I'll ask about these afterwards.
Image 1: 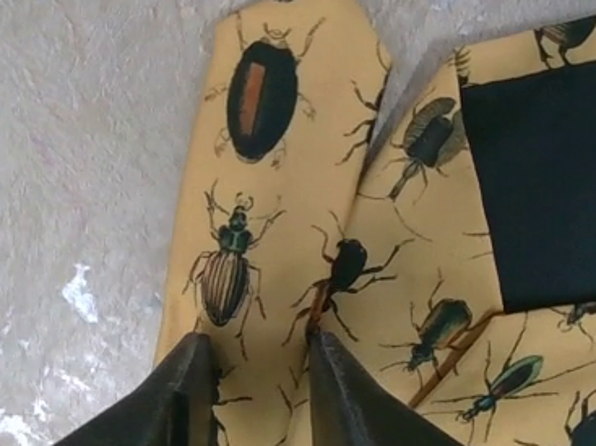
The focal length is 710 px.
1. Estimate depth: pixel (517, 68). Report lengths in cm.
14
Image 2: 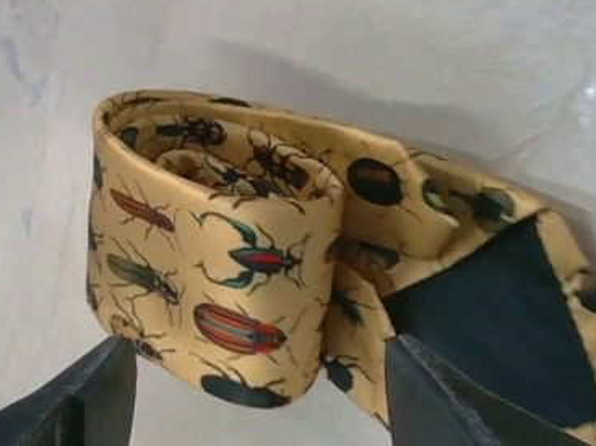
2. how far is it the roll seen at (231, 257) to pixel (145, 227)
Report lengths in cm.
3
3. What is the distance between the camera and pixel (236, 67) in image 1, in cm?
14
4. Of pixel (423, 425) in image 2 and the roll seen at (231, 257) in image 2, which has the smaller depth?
pixel (423, 425) in image 2
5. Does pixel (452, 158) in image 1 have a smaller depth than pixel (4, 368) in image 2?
Yes.
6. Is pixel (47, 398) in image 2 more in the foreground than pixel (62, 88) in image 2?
Yes.
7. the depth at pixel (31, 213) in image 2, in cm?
39
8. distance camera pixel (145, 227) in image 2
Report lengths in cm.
19
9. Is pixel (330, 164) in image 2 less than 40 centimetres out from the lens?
Yes.
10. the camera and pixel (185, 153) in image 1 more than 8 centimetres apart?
Yes.
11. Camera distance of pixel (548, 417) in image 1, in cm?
15
